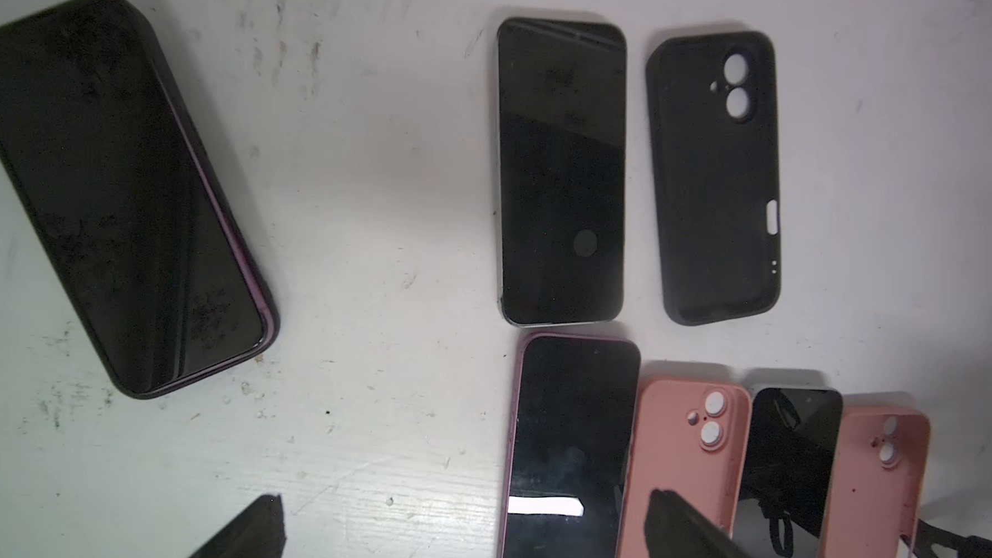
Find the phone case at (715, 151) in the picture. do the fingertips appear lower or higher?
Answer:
lower
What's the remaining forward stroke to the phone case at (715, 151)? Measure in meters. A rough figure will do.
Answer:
0.17 meters
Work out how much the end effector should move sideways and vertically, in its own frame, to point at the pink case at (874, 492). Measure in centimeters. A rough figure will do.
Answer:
29 centimeters to the right, 14 centimeters down
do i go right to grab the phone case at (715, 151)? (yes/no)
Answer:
yes
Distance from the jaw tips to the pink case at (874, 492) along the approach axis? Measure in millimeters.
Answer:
116 millimeters
